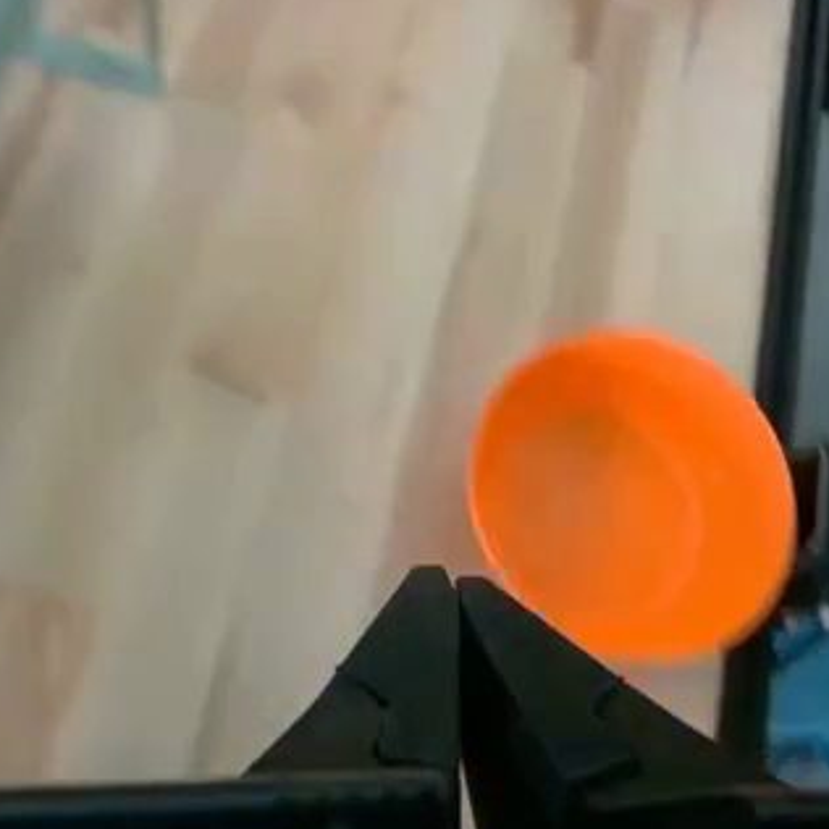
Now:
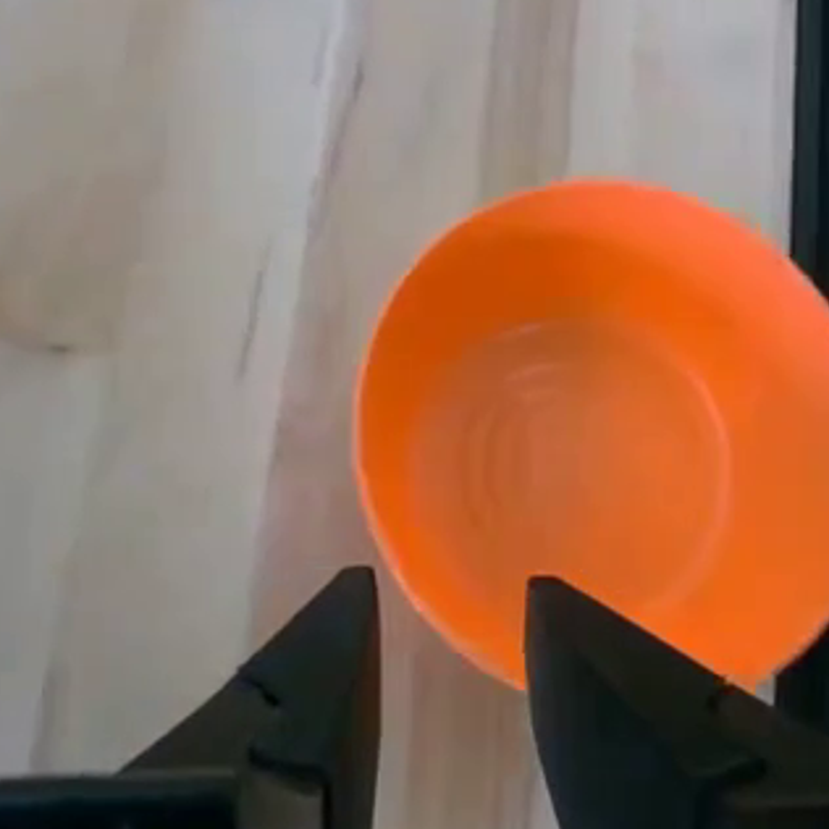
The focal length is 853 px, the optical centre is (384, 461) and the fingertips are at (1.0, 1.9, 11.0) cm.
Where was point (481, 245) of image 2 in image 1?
[555, 361]
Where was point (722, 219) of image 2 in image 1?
[711, 367]
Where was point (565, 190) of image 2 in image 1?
[612, 337]
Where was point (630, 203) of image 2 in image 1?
[653, 350]
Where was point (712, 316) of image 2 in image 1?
[696, 428]
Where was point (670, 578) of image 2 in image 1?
[658, 594]
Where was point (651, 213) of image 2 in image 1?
[665, 358]
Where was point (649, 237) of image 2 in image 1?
[662, 371]
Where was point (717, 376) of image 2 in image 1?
[696, 467]
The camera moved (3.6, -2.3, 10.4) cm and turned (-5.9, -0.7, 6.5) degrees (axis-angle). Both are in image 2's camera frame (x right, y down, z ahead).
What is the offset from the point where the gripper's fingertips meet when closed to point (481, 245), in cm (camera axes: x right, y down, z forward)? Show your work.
Same point in image 1: (555, 361)
Lens distortion: small
Corrected for the turn = (555, 361) rotated by (5.9, 0.7, -6.5) degrees = (551, 250)
Disparity in x = 551 - 481 = 70 px
Pixels from centre = 551 - 384 = 167 px
Depth = (focal length * move right - pixels from centre * move ahead) / disparity = (853 * 3.6 - 167 * 10.4) / 70 = (3070.8 - 1736.8) / 70 = 1334 / 70 = 19.1 cm
Right of the camera = (x - centre x) * depth / focal length = (481 - 384) * 19.1 / 853 = 2.2 cm
Down from the camera = (y - centre y) * depth / focal length = (245 - 461) * 19.1 / 853 = -4.8 cm
From the fingertips = (right, down, depth) - fingertips = (2.2, -4.8, 19.1) - (1.0, 1.9, 11.0) = (1.2, -6.7, 8.1) cm
Would closing now pinch that exact spot? no
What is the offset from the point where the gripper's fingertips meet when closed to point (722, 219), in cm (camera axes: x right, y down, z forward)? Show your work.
Same point in image 1: (711, 367)
Lens distortion: small, but the parallax is too slight for a reliable depth
Depth by eye: about 19.5 cm
Right of the camera = (x - centre x) * depth / focal length = (722 - 384) * 19.5 / 853 = 7.7 cm
Down from the camera = (y - centre y) * depth / focal length = (219 - 461) * 19.5 / 853 = -5.5 cm
From the fingertips = (right, down, depth) - fingertips = (7.7, -5.5, 19.5) - (1.0, 1.9, 11.0) = (6.7, -7.4, 8.5) cm
Would closing now pinch that exact spot? no
